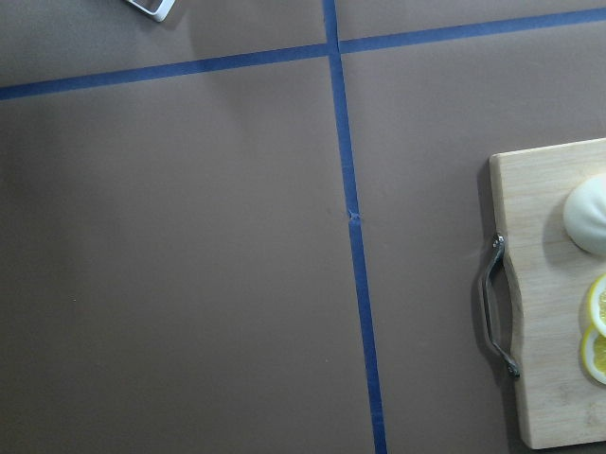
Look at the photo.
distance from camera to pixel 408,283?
Its depth is about 0.357 metres.

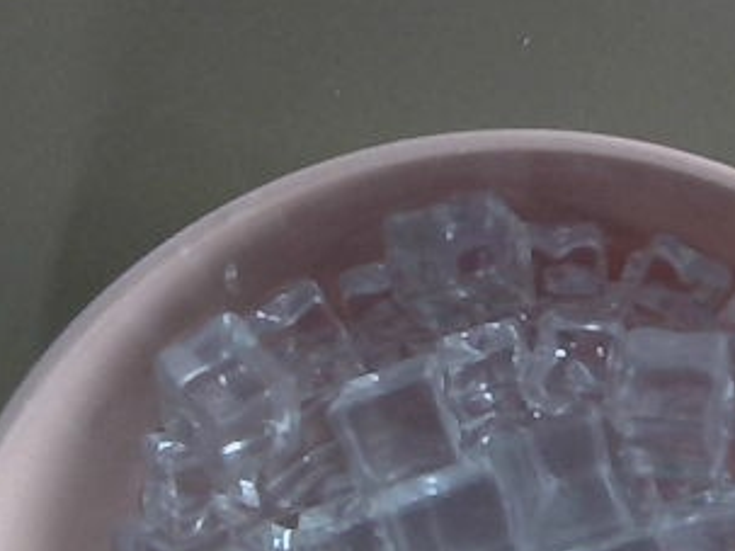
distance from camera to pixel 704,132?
Its depth is about 0.279 metres.

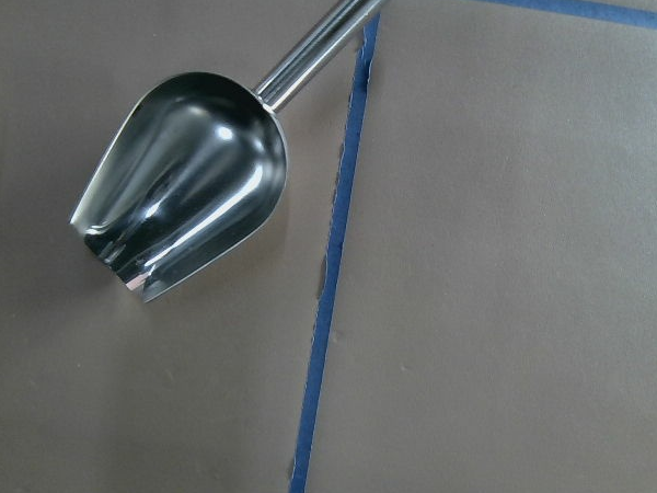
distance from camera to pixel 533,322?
Its depth is about 0.328 metres.

